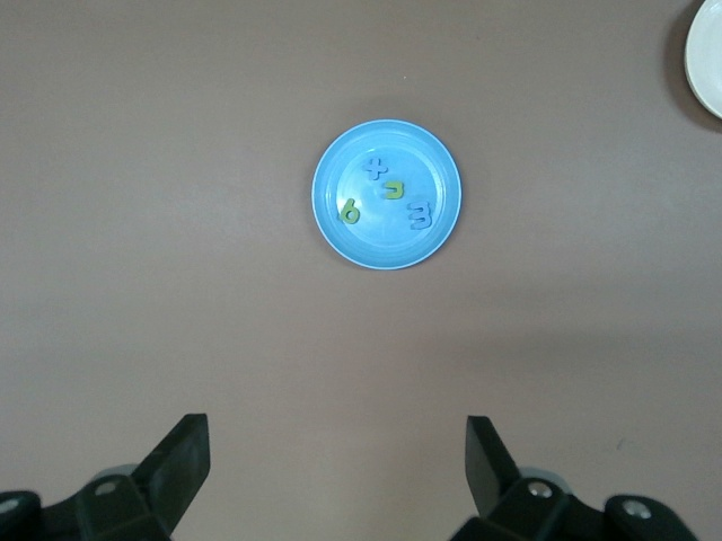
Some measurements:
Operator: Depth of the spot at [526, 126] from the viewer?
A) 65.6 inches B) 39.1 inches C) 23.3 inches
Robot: C)
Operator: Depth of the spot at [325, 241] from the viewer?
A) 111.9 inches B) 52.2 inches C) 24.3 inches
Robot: C)
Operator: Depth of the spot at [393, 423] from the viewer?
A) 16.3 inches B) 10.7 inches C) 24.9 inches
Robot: C)
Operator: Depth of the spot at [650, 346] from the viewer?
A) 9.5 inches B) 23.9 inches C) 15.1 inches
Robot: B)
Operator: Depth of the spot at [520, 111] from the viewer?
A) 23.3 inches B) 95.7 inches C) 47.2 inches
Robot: A)
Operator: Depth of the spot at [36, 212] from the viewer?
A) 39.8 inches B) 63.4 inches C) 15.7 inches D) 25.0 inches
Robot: D)
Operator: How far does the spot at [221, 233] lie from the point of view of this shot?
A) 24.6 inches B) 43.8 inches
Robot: A)
